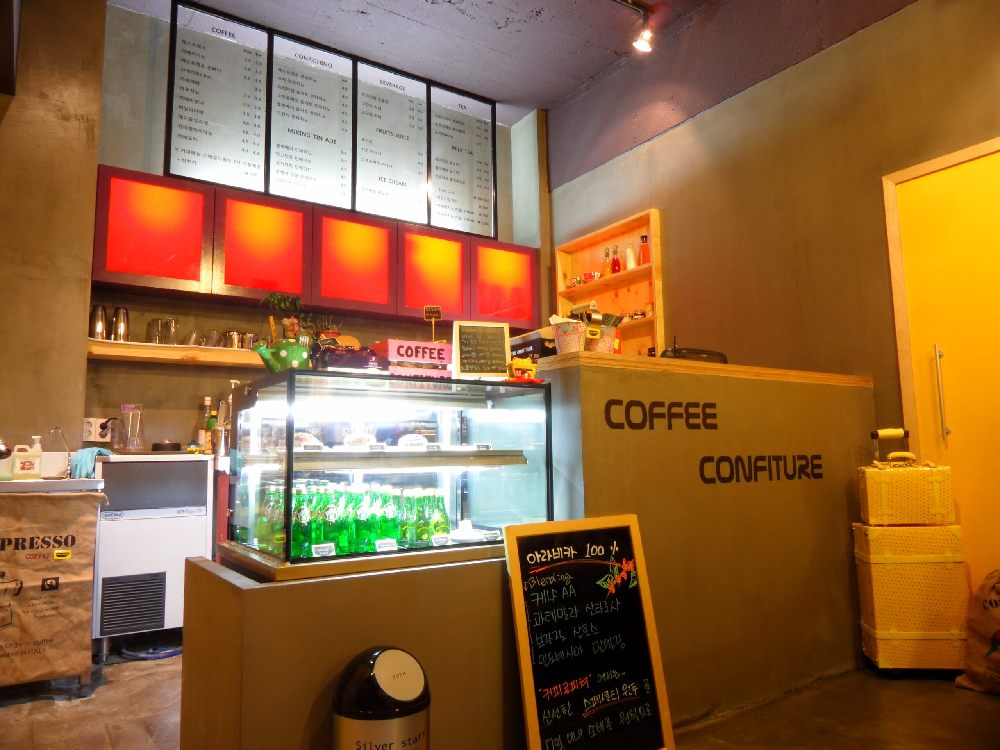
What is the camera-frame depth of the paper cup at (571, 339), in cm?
221.8
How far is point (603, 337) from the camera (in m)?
2.292
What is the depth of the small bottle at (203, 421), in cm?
371.5
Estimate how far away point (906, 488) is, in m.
2.773
